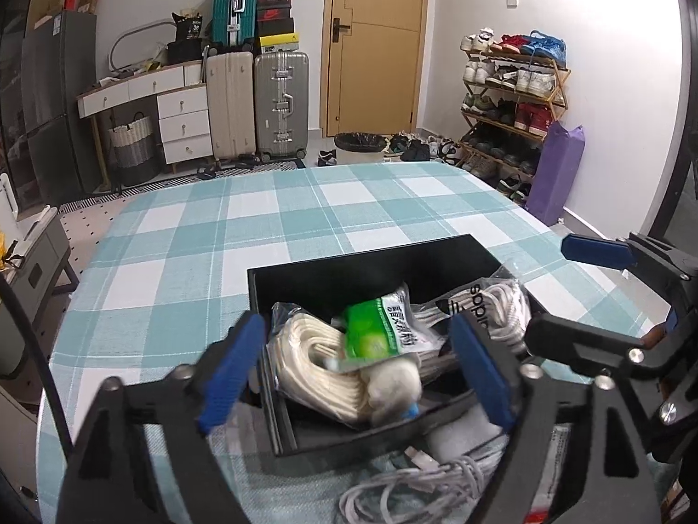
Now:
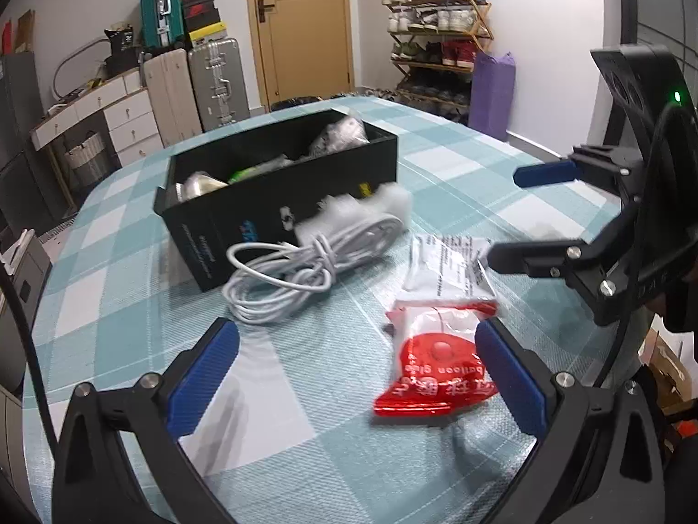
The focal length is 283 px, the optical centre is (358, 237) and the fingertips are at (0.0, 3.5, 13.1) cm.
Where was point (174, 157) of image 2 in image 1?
[260, 271]
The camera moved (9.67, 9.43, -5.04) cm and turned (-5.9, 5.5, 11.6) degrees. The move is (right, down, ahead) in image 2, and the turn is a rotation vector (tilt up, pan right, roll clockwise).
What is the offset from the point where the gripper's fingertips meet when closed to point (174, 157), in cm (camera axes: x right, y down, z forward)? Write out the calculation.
Match in image 1: (260, 271)
Lens distortion: too large to triangulate
Depth ≈ 21.5 cm
Right of the camera ≈ -17.0 cm
Down from the camera ≈ -7.4 cm
From the fingertips = (right, down, depth) − fingertips = (-17.0, -7.4, 21.5) − (0.0, 3.5, 13.1) = (-17.0, -10.9, 8.4) cm
Between the fingers? no
